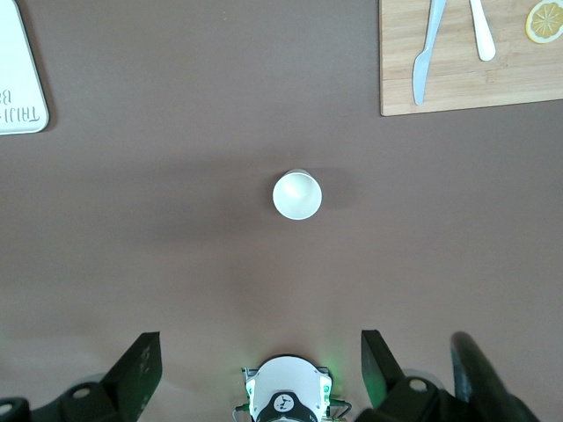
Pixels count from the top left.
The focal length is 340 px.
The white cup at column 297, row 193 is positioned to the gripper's right.
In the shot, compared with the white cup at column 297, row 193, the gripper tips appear lower.
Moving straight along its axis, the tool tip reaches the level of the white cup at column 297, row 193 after 418 mm.
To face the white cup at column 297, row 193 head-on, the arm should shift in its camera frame up.
